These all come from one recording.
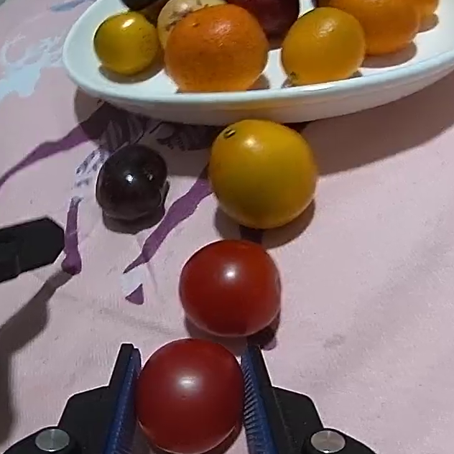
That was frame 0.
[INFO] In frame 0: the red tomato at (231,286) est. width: 3.1 cm
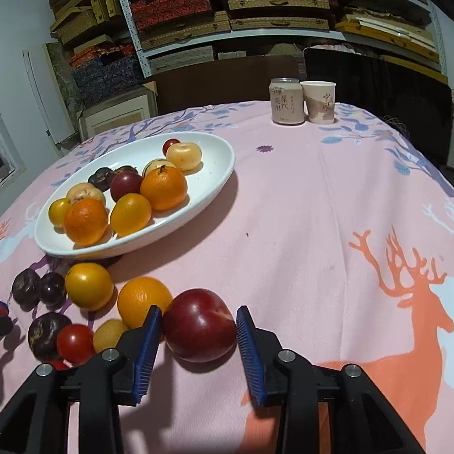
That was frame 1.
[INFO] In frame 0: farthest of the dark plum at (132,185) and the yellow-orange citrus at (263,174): The dark plum
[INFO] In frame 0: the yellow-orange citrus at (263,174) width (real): 3.7 cm
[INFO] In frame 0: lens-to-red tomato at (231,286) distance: 12.2 cm
